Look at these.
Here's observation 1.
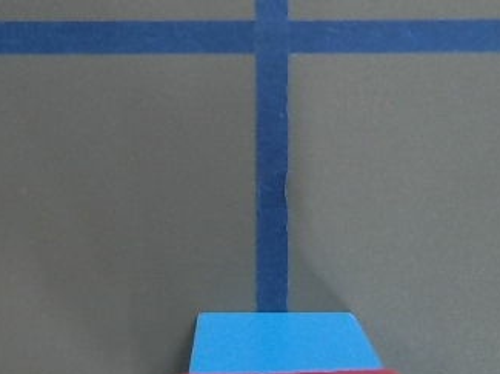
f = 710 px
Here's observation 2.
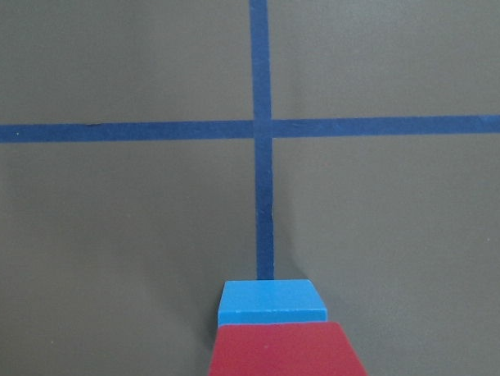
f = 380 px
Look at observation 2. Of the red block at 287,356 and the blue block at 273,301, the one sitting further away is the blue block.
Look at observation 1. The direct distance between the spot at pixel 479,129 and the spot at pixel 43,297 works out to 14.4 cm.
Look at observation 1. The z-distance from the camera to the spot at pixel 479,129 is 22.0 cm.
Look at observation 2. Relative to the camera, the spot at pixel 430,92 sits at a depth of 21.1 cm.
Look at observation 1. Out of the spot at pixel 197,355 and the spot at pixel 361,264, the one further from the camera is the spot at pixel 361,264.
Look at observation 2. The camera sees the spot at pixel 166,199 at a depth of 21.5 cm.
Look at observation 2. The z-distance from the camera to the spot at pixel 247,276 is 21.6 cm.
